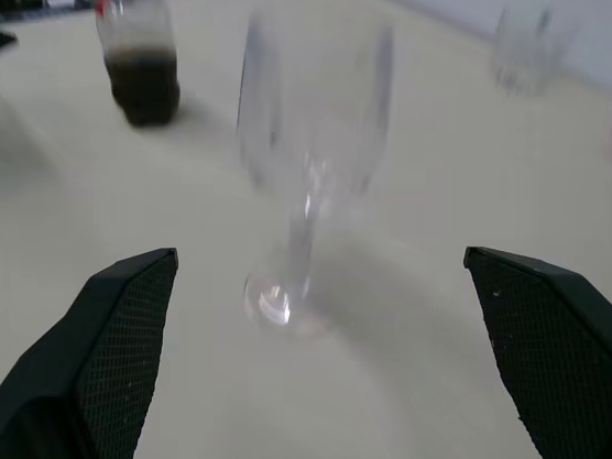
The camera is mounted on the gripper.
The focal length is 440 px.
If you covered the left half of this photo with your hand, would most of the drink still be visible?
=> no
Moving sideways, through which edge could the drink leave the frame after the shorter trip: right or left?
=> left
